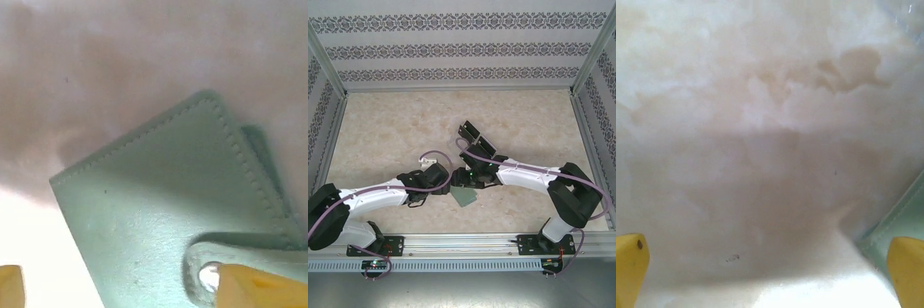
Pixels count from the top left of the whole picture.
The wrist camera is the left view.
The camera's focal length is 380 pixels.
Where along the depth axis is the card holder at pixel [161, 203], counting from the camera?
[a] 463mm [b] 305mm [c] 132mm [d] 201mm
[c] 132mm
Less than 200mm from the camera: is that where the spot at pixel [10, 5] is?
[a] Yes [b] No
[a] Yes
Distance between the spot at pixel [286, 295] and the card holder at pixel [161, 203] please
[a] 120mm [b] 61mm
[b] 61mm
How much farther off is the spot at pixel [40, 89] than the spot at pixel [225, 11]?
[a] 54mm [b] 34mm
[b] 34mm
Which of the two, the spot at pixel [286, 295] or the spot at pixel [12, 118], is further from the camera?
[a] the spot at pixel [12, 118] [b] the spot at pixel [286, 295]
[a] the spot at pixel [12, 118]
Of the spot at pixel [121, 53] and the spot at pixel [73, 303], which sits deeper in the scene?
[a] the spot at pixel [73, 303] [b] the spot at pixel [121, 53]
[a] the spot at pixel [73, 303]
